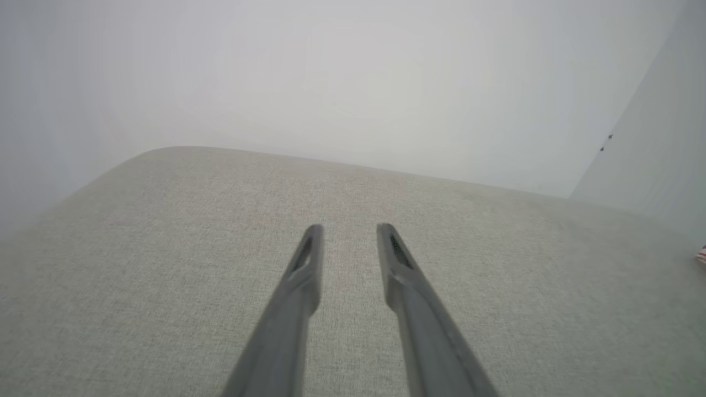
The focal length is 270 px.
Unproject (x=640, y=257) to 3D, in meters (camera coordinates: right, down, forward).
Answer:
(0.414, 0.101, 0.370)

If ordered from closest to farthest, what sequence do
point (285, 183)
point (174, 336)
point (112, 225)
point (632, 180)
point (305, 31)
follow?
point (174, 336)
point (112, 225)
point (285, 183)
point (305, 31)
point (632, 180)

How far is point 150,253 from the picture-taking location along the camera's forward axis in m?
0.26

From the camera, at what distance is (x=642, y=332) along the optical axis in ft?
0.84

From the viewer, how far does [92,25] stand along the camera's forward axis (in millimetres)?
508

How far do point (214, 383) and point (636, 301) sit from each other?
0.43 metres

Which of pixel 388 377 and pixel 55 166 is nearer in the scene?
pixel 388 377

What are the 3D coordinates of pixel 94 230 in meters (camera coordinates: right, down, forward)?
(-0.273, 0.046, 0.281)

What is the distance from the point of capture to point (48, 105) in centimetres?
57.6

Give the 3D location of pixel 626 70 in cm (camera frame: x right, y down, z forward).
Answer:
(65.0, -27.8, 61.4)

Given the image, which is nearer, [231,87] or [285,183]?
[285,183]

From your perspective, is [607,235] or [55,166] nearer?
[607,235]

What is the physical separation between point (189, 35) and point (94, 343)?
563 mm

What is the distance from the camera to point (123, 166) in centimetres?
41.9

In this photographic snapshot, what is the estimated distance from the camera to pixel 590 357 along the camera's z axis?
229mm

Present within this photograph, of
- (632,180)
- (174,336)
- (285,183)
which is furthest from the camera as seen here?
(632,180)

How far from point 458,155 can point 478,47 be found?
0.819 ft

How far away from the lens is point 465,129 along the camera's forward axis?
666 mm

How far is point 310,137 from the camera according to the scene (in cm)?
65.2

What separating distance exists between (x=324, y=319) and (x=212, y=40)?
0.58m

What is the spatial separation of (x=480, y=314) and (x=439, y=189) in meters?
0.24

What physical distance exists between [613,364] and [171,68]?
80.5 cm

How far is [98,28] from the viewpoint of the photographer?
51.2cm
